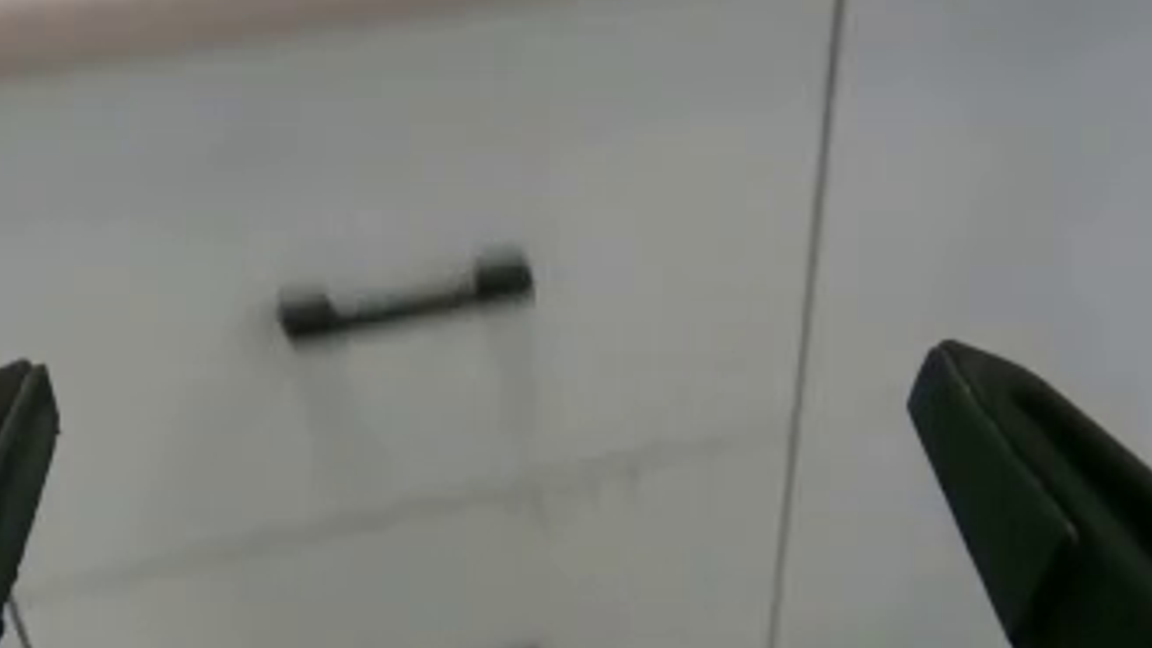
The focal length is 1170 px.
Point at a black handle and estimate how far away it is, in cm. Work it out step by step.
Position in the image: (498, 285)
Endpoints: (282, 321), (530, 274)
Size in the image = sqrt((530 - 282)^2 + (321 - 274)^2) = 252 px
Physical size: about 10.1 cm
Distance = focal length * physical size / size in the image = 1170 * 10.1 / 252 = 46.9 cm
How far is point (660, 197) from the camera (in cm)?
48.5
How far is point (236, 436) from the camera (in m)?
0.489
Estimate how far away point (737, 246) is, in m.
0.508
